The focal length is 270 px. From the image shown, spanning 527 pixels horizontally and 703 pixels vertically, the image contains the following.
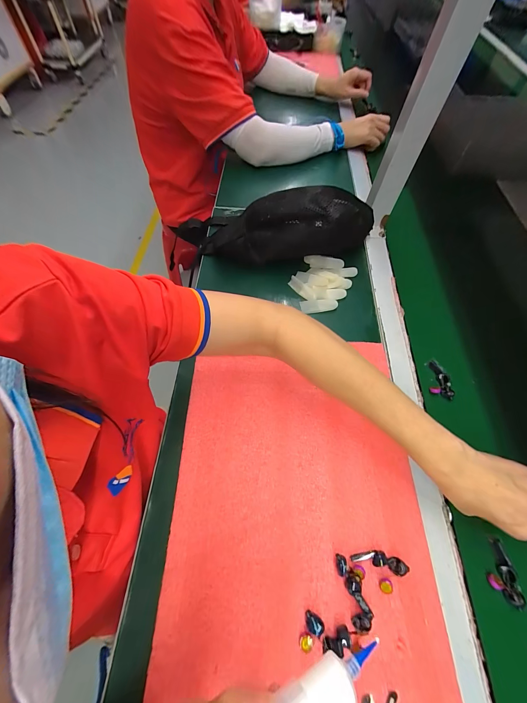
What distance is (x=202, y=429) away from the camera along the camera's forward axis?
0.34m

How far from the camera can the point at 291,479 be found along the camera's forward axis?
31.4 centimetres

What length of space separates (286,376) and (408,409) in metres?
0.16

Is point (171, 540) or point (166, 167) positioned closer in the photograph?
point (171, 540)

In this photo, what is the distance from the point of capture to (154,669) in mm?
238

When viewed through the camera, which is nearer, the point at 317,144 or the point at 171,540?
the point at 171,540

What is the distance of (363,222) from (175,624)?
55.6 cm

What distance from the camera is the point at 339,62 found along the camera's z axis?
3.394ft

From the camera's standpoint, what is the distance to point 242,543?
0.934 ft

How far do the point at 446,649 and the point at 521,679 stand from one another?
61.7 cm

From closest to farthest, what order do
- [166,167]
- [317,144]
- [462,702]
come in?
[462,702] < [317,144] < [166,167]

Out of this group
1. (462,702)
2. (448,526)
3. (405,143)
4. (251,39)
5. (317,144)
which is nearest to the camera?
(462,702)

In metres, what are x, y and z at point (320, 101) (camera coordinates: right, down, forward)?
(0.178, -0.786, 0.863)

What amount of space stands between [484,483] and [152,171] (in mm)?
1051

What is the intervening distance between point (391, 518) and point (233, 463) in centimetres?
18.3

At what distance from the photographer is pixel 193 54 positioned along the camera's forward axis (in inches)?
21.63

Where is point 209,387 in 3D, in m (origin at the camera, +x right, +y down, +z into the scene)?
(-0.072, 0.048, 0.366)

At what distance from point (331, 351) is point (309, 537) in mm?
195

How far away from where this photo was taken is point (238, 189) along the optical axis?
76.1 cm

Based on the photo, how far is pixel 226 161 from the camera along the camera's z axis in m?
0.72

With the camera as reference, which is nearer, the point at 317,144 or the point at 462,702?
the point at 462,702

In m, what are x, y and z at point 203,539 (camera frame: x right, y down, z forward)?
(-0.062, 0.195, 0.285)

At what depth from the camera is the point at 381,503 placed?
12.00 inches
